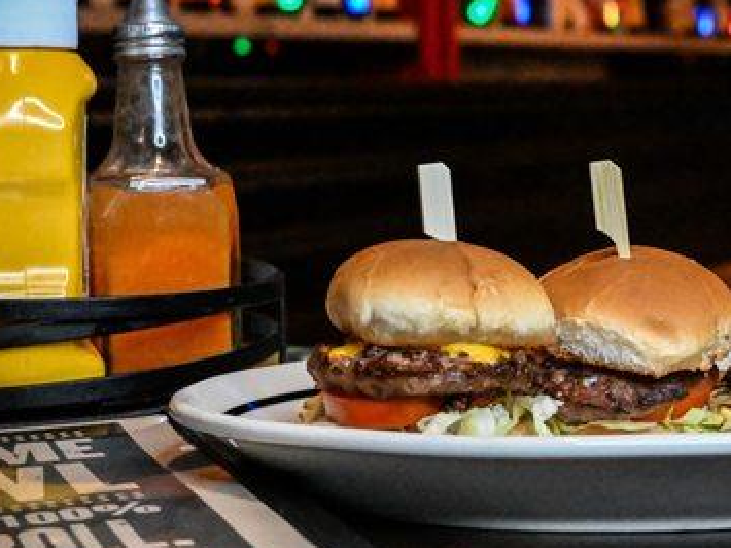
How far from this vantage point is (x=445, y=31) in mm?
4079

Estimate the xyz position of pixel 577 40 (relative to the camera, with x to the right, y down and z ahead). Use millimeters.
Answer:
(610, -673, 4788)

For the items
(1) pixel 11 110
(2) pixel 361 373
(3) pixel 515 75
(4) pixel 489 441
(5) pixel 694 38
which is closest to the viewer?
(4) pixel 489 441

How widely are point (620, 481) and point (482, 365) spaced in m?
0.14

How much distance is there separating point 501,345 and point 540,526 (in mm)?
132

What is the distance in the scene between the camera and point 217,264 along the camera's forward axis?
1067mm

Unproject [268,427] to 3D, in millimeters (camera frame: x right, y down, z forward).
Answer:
(-42, 67, 738)

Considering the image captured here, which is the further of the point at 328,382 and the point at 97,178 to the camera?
the point at 97,178

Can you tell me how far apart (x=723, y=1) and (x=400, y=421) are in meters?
5.53

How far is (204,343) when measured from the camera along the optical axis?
106 cm

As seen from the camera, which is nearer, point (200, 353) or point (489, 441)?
point (489, 441)

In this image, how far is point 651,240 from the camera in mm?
4408

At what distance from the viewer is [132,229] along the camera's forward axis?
1.04 meters

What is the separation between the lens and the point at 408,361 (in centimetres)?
83

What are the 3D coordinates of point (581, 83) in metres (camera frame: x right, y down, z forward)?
(0.53, -0.47, 4.09)

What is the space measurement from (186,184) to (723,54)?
5.26m

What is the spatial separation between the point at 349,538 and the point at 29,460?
240 millimetres

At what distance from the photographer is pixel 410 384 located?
83 centimetres

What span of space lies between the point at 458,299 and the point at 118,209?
29 cm

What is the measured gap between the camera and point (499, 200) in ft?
11.7

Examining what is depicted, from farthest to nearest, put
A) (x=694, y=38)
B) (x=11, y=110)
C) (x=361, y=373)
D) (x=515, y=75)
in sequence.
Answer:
(x=694, y=38)
(x=515, y=75)
(x=11, y=110)
(x=361, y=373)

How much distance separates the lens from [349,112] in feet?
10.1

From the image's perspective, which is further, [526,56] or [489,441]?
[526,56]
